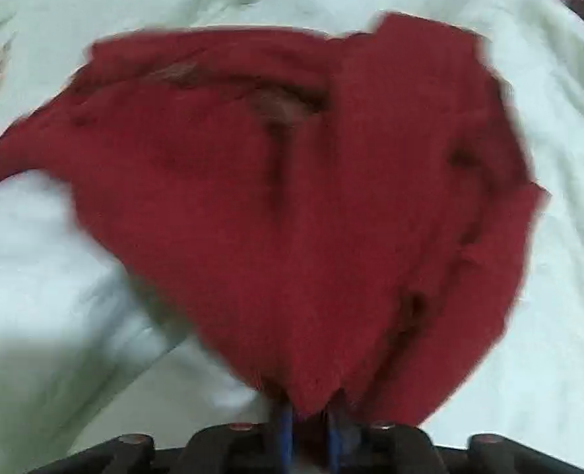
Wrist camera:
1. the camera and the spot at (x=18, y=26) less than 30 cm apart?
No.
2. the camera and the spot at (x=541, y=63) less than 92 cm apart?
Yes.
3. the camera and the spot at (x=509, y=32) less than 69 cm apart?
Yes.
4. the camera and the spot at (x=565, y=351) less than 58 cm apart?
Yes.
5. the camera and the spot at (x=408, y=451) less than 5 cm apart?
No.
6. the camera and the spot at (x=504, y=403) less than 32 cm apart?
Yes.
